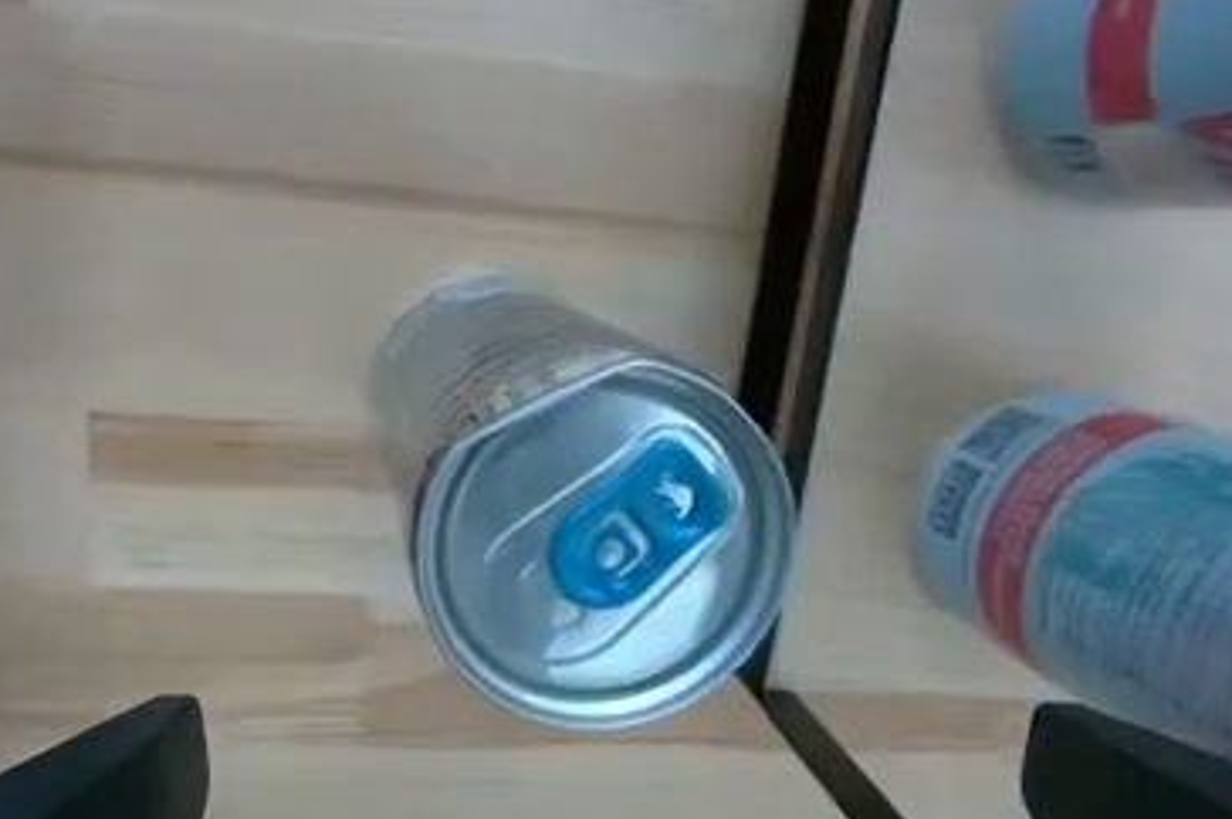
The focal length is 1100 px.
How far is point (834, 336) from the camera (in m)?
0.236
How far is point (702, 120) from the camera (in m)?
0.260
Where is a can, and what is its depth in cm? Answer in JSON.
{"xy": [590, 478], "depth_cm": 14.5}
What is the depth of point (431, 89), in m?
0.250
